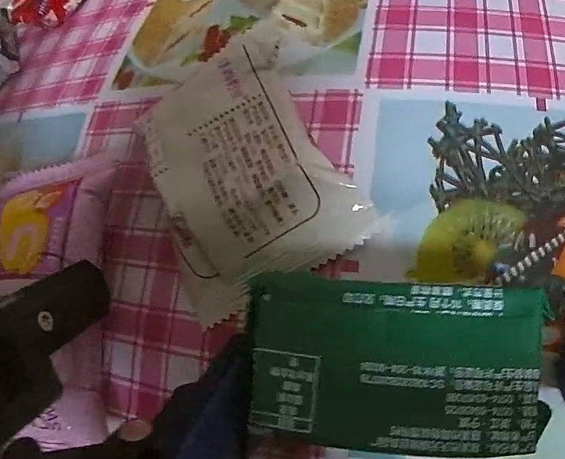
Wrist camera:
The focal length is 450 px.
How much further from the lens than the spot at pixel (262, 398) is the spot at pixel (275, 142)?
(A) 3.1 cm
(B) 1.5 cm
Answer:
(A) 3.1 cm
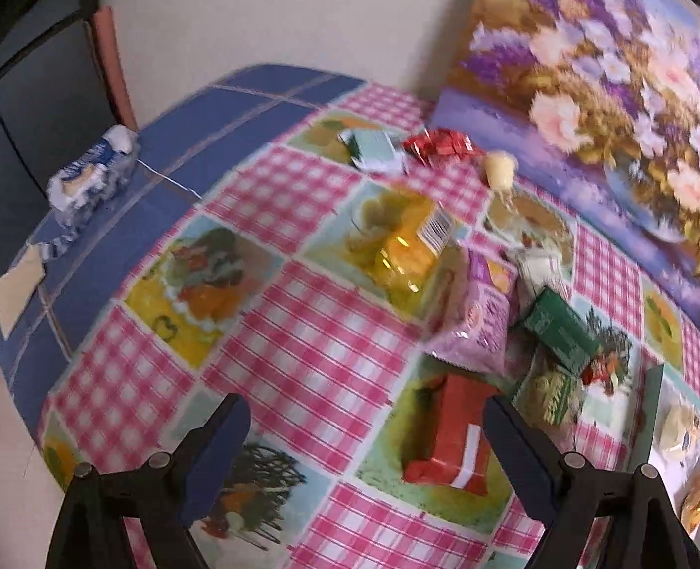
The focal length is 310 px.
How much further from the lens than the spot at pixel (436, 538) is the spot at pixel (383, 107)?
(A) 25.6 cm
(B) 16.1 cm
Answer:
(A) 25.6 cm
